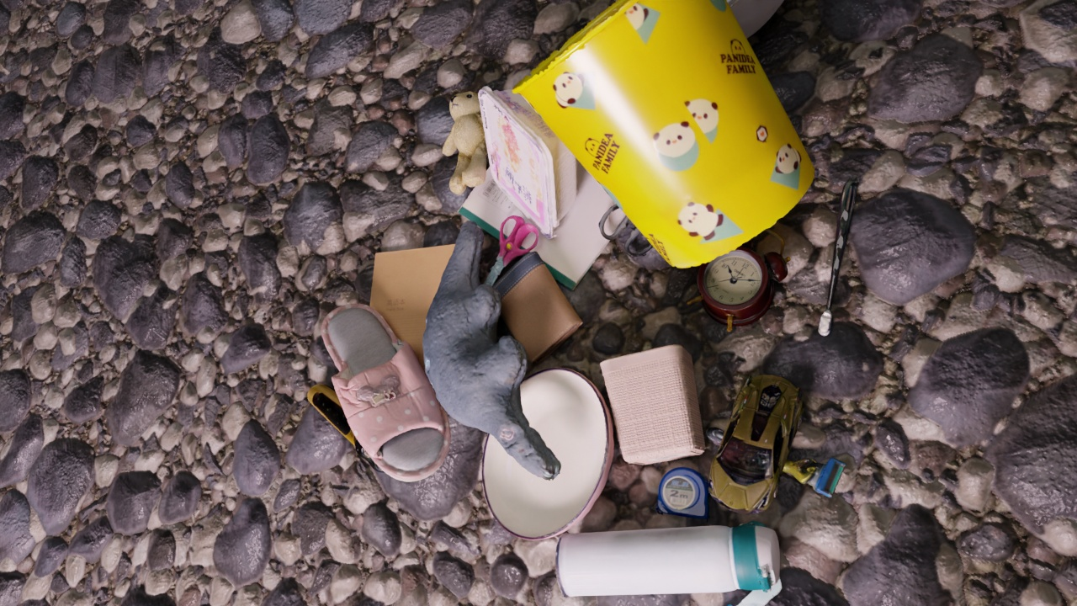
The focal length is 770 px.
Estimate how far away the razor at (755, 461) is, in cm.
81.0
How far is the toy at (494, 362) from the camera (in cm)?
91.0
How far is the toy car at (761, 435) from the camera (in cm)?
79.2
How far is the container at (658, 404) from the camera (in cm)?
83.7
